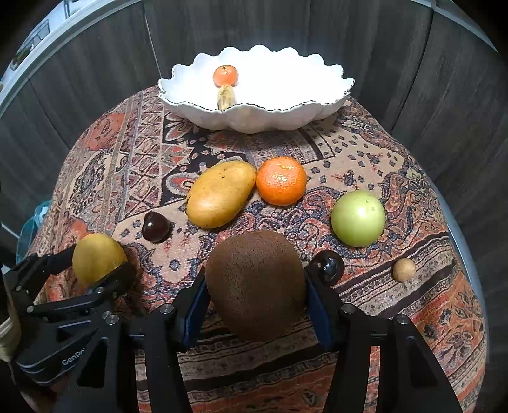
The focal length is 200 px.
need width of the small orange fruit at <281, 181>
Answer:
4.3 cm
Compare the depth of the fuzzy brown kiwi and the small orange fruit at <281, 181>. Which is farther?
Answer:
The small orange fruit
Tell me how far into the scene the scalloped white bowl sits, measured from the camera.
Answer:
28.4 cm
